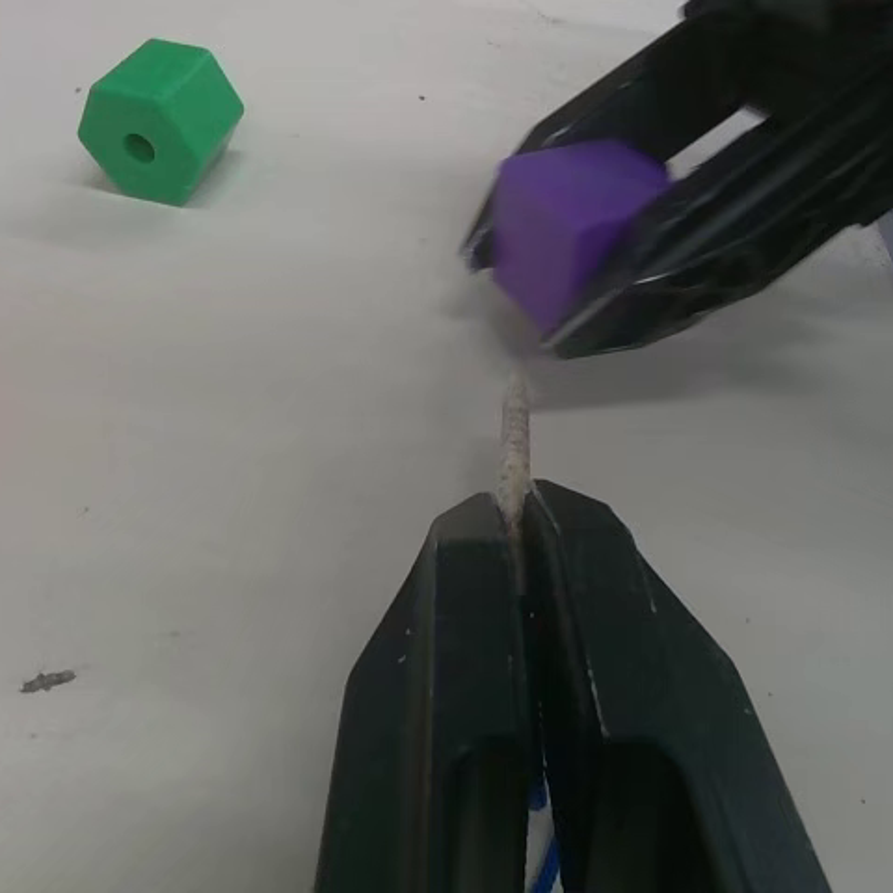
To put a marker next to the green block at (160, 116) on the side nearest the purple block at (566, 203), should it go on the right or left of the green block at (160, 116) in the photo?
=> right
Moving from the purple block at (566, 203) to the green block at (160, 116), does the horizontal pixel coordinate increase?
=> no
